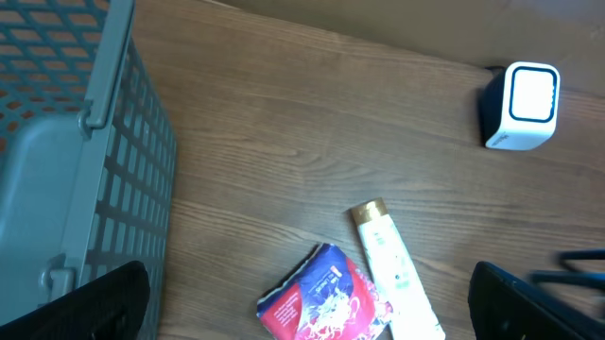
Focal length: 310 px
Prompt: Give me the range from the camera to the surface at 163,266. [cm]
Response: 42.1

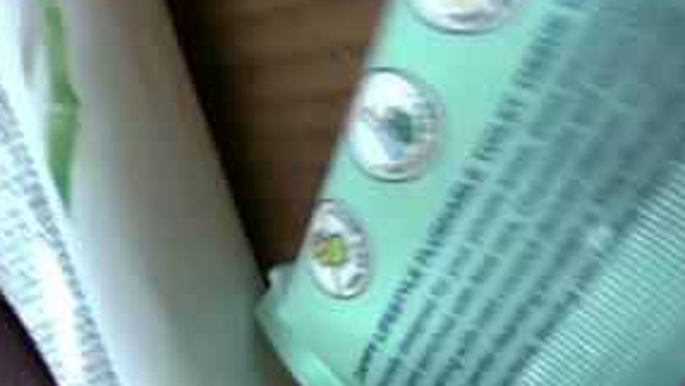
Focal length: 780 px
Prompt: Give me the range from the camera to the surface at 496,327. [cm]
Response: 8.6

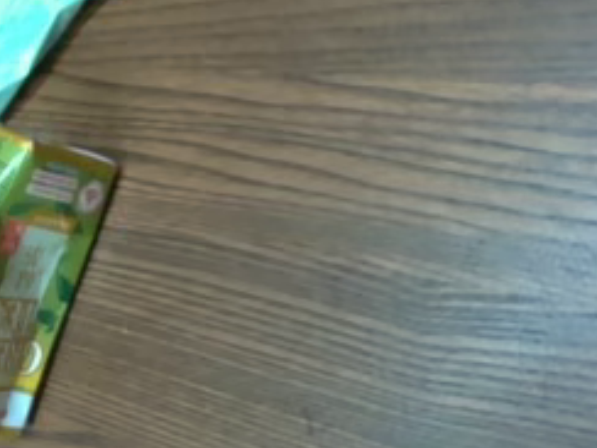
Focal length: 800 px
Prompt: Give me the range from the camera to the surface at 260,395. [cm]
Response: 31.4

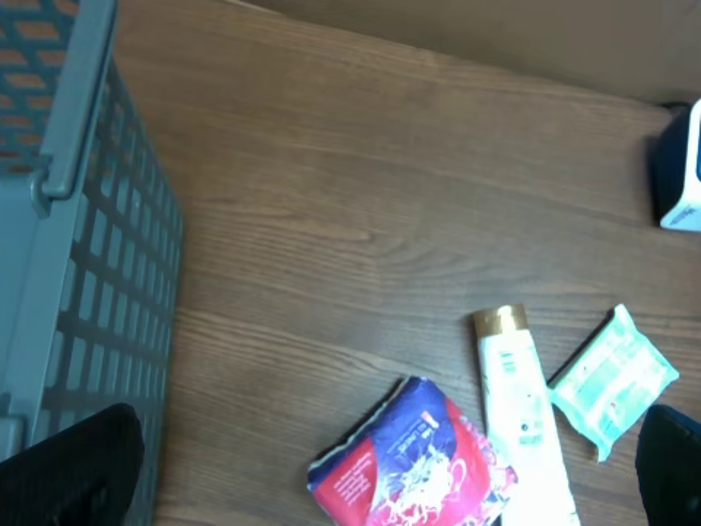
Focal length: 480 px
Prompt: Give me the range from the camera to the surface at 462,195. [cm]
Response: 51.9

